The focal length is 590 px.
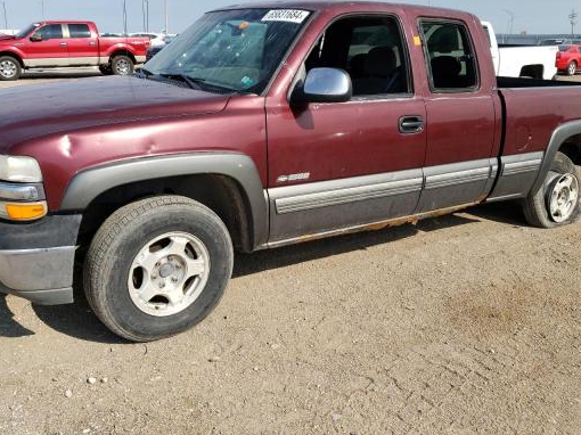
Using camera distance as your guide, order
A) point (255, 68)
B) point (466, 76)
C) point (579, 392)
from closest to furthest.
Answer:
point (579, 392) < point (255, 68) < point (466, 76)

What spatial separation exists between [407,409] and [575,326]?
1.52 m

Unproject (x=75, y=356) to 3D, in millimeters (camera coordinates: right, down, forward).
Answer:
(-1117, 725, 3050)

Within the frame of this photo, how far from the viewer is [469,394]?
290 centimetres

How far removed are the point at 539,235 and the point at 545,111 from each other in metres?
1.12

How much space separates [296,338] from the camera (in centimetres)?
335

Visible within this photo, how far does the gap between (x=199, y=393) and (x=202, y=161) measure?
1169 millimetres

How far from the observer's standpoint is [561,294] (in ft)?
13.4

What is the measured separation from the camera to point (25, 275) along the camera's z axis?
2765 millimetres

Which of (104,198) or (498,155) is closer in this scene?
(104,198)

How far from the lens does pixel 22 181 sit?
269 cm

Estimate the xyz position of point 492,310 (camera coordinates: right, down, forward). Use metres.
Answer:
(1.29, 0.59, 3.81)

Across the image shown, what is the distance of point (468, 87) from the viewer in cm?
437

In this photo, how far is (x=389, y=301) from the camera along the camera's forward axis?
3.84 meters

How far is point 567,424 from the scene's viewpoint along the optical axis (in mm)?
2724

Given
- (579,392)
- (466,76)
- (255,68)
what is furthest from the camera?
(466,76)

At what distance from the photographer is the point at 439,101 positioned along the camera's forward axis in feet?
13.4

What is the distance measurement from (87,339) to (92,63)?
656 inches

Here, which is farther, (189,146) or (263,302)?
(263,302)

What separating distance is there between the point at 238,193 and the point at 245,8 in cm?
152

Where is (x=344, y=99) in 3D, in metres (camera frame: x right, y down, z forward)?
(0.31, -0.68, 3.40)

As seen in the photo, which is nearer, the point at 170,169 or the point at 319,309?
the point at 170,169

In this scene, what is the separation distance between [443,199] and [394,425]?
2.12 m
